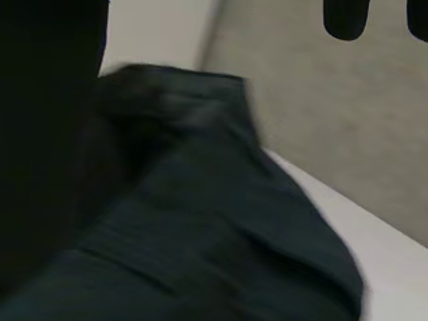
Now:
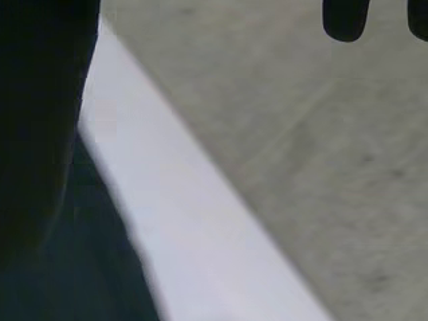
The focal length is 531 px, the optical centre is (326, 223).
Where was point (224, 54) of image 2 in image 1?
[390, 149]
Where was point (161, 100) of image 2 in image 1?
[351, 203]
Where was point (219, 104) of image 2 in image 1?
[399, 189]
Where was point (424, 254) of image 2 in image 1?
out of view
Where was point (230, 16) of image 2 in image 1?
[385, 119]
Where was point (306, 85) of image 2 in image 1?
out of view
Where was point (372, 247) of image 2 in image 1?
out of view
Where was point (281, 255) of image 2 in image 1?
out of view
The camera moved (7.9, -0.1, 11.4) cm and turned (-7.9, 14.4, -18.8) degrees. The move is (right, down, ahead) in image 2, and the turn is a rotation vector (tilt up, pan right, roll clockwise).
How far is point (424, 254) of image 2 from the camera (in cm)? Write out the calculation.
Match in image 1: out of view, so can't triangulate
Depth ≈ 58.2 cm
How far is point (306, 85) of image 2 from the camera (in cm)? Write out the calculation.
Match in image 1: out of view, so can't triangulate
Depth ≈ 62.6 cm
